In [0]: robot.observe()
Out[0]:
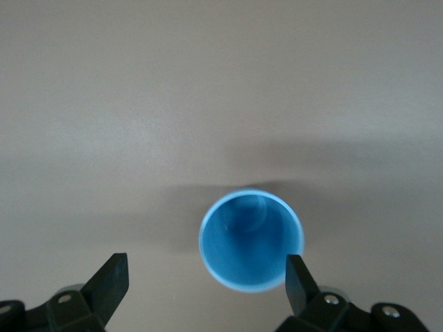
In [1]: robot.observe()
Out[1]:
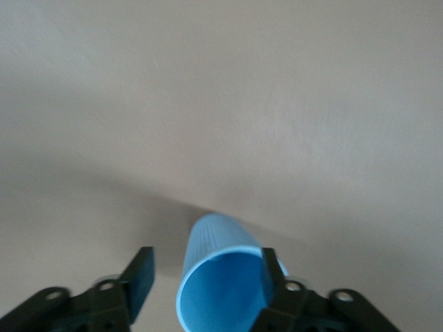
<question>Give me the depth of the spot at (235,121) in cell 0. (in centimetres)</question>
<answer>30.3 cm</answer>
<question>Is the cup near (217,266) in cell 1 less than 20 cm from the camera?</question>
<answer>no</answer>
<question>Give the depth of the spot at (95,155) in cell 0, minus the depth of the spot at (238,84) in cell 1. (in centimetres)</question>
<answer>5.1 cm</answer>
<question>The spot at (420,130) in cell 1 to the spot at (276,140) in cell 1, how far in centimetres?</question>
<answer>16.3 cm</answer>
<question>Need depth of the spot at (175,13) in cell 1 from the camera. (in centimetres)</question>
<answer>23.9 cm</answer>
